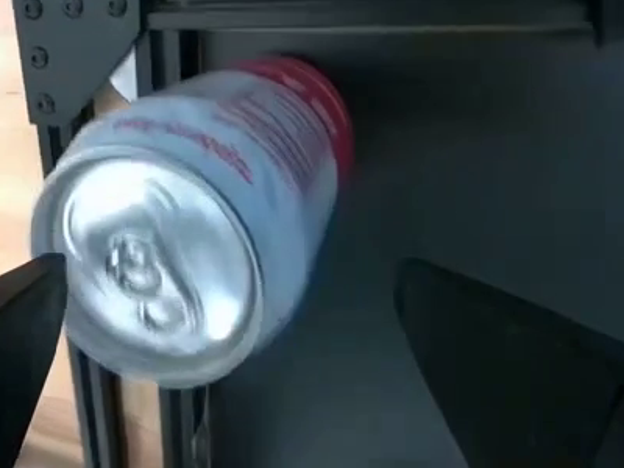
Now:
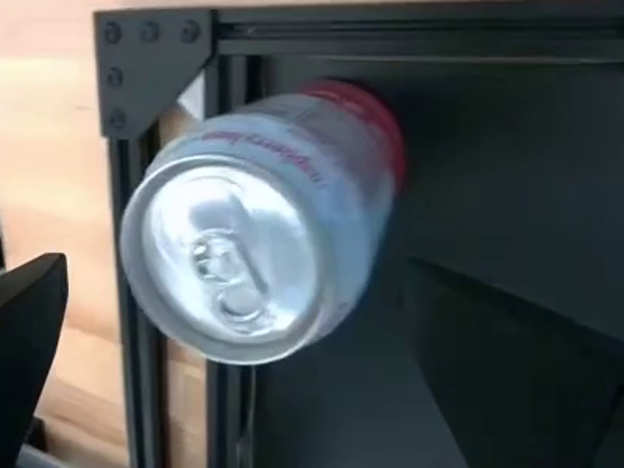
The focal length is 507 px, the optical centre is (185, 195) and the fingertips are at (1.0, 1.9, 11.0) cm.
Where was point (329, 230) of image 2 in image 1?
[257, 229]
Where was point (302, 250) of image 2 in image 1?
[227, 253]
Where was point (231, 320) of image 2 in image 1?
[156, 330]
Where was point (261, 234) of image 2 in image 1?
[181, 236]
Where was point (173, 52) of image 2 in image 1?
[100, 27]
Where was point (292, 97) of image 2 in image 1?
[227, 75]
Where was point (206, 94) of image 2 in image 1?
[138, 73]
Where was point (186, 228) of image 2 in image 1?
[99, 229]
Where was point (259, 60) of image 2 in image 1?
[194, 34]
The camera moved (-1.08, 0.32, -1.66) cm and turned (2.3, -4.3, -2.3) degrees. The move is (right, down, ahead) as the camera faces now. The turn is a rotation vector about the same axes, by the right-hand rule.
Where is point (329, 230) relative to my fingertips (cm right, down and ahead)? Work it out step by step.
In image 1: (257, 229)
Lens distortion: small
With the camera's turn undone = (257, 229) rotated by (-2.3, 4.3, 2.3) degrees = (295, 254)
Parallax in x = 295 - 329 = -34 px
Pixels from centre = 295 - 185 = 110 px
Depth = (focal length × move right - pixels from centre × move ahead) / parallax = (507 × (-1.08) - 110 × (-1.66)) / (-34) = (-547.56 - (-182.6)) / (-34) = -364.96 / (-34) = 10.7 cm
Right of the camera = (x - centre x) × depth / focal length = (329 - 185) × 10.7 / 507 = 3.0 cm
Down from the camera = (y - centre y) × depth / focal length = (230 - 195) × 10.7 / 507 = 0.7 cm
Offset = (right, down, depth) - fingertips = (3.0, 0.7, 10.7) - (1.0, 1.9, 11.0) = (2.0, -1.2, -0.3) cm
Between the fingers? maybe
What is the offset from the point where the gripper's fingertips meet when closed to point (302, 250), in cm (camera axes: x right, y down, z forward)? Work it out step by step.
In image 1: (227, 253)
Lens distortion: small
With the camera's turn undone = (227, 253) rotated by (-2.3, 4.3, 2.3) degrees = (263, 277)
Parallax in x = 263 - 302 = -39 px
Pixels from centre = 263 - 185 = 78 px
Depth = (focal length × move right - pixels from centre × move ahead) / parallax = (507 × (-1.08) - 78 × (-1.66)) / (-39) = (-547.56 - (-129.48)) / (-39) = -418.08 / (-39) = 10.7 cm
Right of the camera = (x - centre x) × depth / focal length = (302 - 185) × 10.7 / 507 = 2.5 cm
Down from the camera = (y - centre y) × depth / focal length = (250 - 195) × 10.7 / 507 = 1.2 cm
Offset = (right, down, depth) - fingertips = (2.5, 1.2, 10.7) - (1.0, 1.9, 11.0) = (1.5, -0.7, -0.3) cm
Between the fingers? yes
